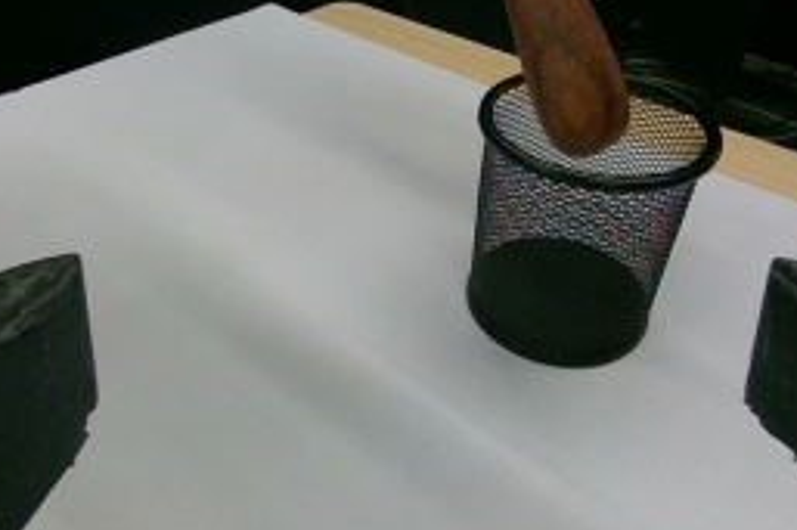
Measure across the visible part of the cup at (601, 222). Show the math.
True size ~ 7.3 cm
Edges: (479, 212), (677, 229)
Size in pixels = sqrt((677 - 479)**2 + (229 - 212)**2) = 199 px
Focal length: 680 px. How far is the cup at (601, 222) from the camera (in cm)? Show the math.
Distance from the camera = focal length * true size / size in pixels = 680 * 7.3 / 199 = 24.9 cm
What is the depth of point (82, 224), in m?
0.369
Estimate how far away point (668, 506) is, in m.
0.236
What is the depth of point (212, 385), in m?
0.281
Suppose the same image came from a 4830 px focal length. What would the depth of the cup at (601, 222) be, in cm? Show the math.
Distance from the camera = focal length * true size / size in pixels = 4830 * 7.3 / 199 = 177.2 cm
